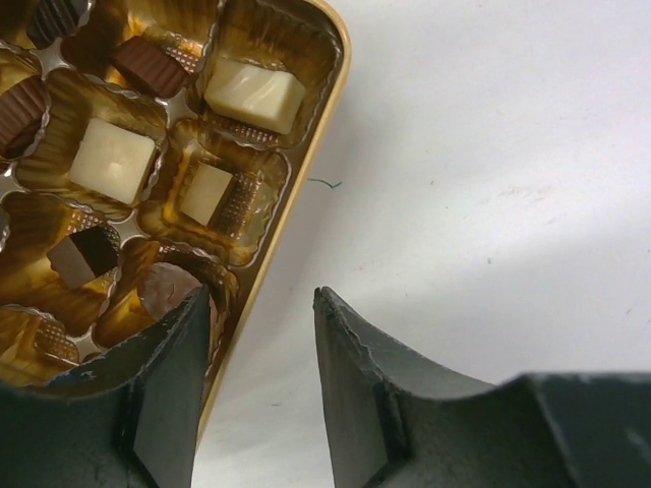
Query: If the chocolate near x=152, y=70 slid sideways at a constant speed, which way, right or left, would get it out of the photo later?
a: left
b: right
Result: b
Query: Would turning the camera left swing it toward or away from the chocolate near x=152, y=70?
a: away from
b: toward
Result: b
